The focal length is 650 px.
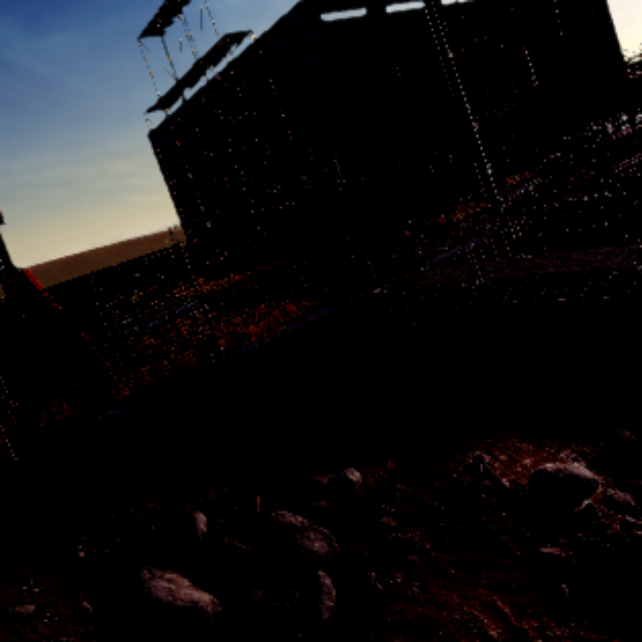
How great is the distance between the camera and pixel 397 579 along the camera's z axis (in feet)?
39.8

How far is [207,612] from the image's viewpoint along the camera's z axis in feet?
36.0

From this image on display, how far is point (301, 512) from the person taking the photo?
13857mm

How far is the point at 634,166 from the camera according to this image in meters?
22.0
